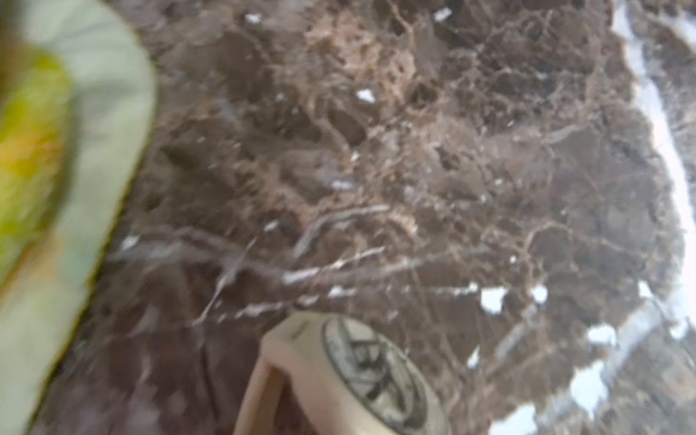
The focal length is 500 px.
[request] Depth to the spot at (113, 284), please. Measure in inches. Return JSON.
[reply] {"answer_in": 5.6}
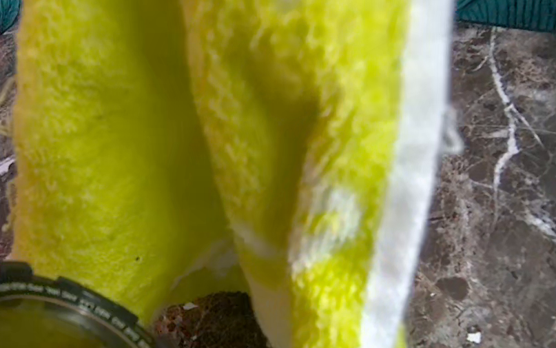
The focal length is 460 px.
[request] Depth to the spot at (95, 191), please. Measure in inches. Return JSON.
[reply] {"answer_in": 4.1}
